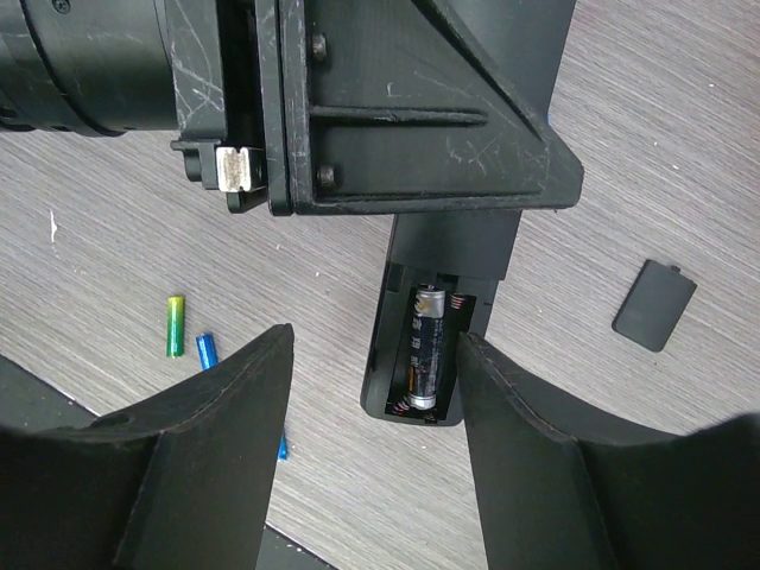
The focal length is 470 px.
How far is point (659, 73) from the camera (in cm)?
32.9
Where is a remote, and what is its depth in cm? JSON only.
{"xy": [410, 268], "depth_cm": 14.5}
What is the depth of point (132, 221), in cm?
33.7
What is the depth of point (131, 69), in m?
0.107
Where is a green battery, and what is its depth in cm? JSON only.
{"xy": [173, 325], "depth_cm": 32.7}
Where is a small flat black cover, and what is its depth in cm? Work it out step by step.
Location: (652, 305)
Opposite edges: (633, 341), (675, 266)
Apparent size = sqrt((675 - 633)^2 + (341 - 266)^2) = 86 px
True size ≈ 6.0 cm
Depth = focal length * true size / apparent size = 470 * 6.0 / 86 = 32.8 cm
